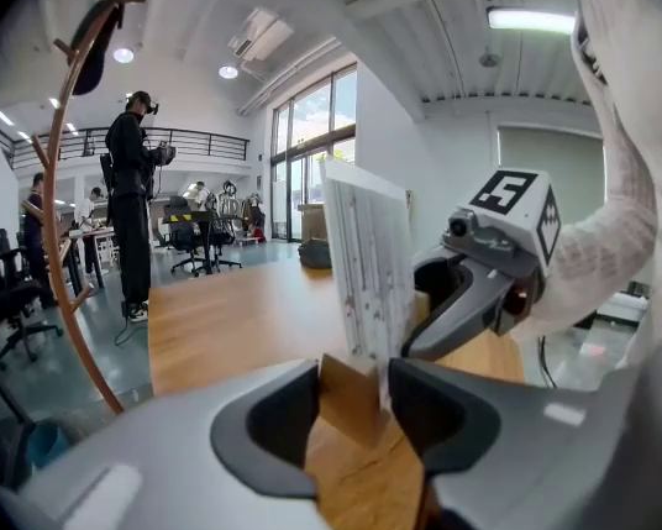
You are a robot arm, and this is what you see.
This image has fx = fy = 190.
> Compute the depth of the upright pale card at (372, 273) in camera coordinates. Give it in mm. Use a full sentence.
The upright pale card at (372, 273) sits 93 mm from the camera.
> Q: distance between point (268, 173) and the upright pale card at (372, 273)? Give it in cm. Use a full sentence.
In the real scene, point (268, 173) and the upright pale card at (372, 273) are separated by 600.1 cm, point to point.
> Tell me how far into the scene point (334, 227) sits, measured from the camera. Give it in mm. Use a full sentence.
From where the picture was taken, point (334, 227) is about 74 mm away.
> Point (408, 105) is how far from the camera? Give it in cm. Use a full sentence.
From the lens, point (408, 105) is about 199.2 cm away.
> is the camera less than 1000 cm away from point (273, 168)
Yes
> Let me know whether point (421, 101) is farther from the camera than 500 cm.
No
